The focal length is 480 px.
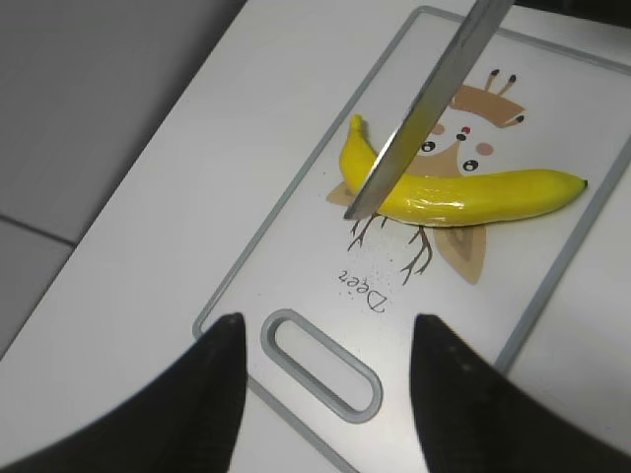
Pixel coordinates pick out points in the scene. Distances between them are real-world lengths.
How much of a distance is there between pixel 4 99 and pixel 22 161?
55 mm

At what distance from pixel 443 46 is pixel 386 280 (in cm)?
20.8

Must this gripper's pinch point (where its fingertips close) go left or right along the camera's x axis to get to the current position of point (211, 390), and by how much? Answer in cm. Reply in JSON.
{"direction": "left", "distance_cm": 2.1}

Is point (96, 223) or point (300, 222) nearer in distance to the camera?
point (300, 222)

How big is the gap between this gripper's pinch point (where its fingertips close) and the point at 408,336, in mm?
240

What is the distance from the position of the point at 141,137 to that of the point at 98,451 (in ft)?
1.58

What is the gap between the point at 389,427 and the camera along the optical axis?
1.090ft

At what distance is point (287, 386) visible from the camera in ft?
1.20

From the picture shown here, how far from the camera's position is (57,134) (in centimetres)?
43.7

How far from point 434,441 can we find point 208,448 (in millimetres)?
46

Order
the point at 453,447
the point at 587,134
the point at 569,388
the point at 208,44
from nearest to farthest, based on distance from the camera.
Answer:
the point at 453,447, the point at 569,388, the point at 587,134, the point at 208,44

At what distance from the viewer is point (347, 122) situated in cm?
42.3

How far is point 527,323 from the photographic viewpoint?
32.5 cm

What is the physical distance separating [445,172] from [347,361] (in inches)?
6.37

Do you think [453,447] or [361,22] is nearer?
[453,447]

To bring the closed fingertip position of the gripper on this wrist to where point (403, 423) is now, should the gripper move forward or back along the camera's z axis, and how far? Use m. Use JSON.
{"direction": "forward", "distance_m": 0.210}

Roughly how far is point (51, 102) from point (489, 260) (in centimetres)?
38.4

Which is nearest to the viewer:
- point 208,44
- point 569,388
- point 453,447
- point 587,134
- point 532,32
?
point 453,447

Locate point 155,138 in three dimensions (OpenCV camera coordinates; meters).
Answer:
(-0.167, -0.085, 0.496)

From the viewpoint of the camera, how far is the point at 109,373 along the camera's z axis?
42.5cm

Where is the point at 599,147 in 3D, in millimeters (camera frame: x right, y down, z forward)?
(201, -53, 348)

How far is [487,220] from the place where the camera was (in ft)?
1.11

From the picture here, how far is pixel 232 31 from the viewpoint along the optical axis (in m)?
0.51

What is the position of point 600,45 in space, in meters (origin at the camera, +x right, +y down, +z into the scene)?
(0.215, -0.134, 0.372)

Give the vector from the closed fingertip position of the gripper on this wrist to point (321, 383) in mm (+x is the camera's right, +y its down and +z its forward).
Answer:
(0, 89, 241)

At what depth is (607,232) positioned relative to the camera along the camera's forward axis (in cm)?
33.3
